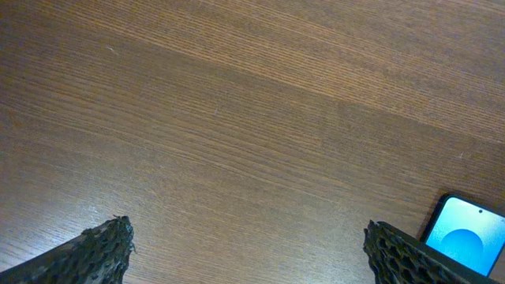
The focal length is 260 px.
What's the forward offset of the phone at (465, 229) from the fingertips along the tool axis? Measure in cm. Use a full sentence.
Measured along the approach axis, the fingertips are short of the phone at (465, 229) by 13 centimeters.

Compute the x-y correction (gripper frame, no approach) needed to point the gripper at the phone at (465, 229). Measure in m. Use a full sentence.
To line the gripper up with the phone at (465, 229) in its own frame, it should move 0.22 meters right and 0.13 meters down.

